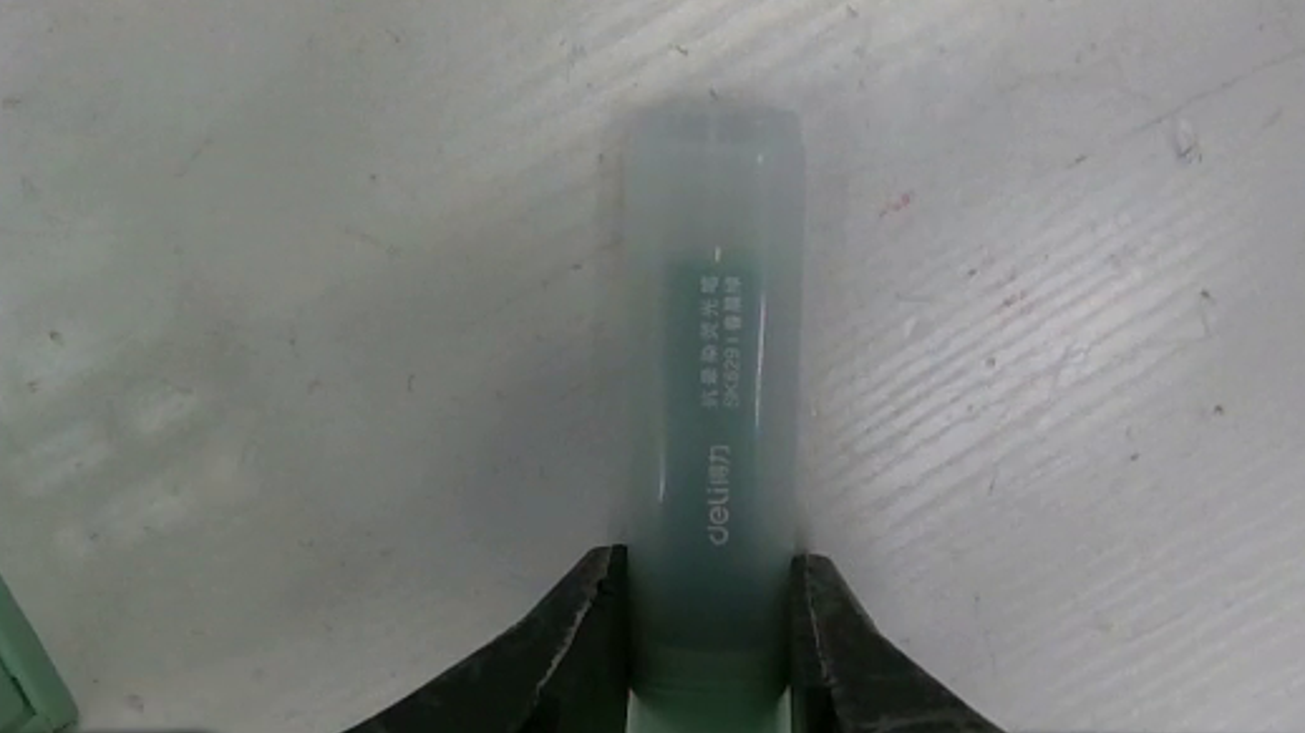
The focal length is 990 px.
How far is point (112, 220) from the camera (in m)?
0.134
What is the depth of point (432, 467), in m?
0.146
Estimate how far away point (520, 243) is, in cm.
13.7
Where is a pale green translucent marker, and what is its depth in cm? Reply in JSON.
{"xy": [709, 172], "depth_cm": 12.8}
